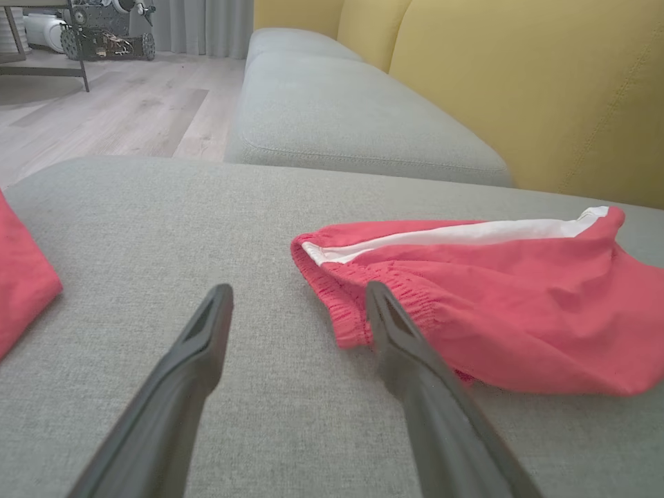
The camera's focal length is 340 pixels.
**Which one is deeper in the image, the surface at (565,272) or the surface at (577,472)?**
surface at (565,272)

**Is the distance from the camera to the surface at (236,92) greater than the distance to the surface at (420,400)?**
yes

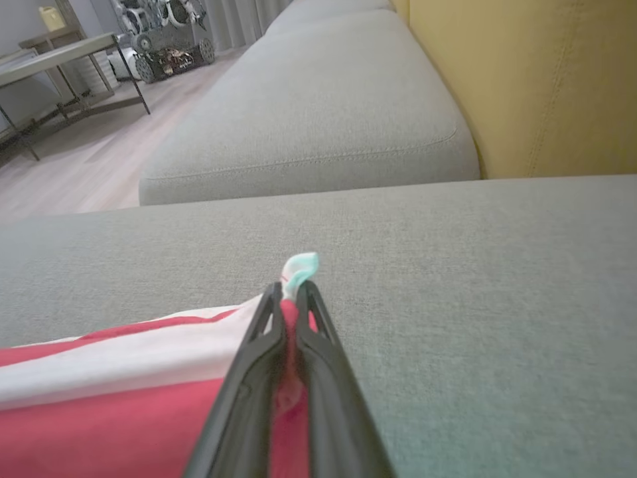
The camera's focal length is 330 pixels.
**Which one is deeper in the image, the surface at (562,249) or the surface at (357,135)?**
surface at (357,135)

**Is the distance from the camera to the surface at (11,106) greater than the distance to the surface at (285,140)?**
yes

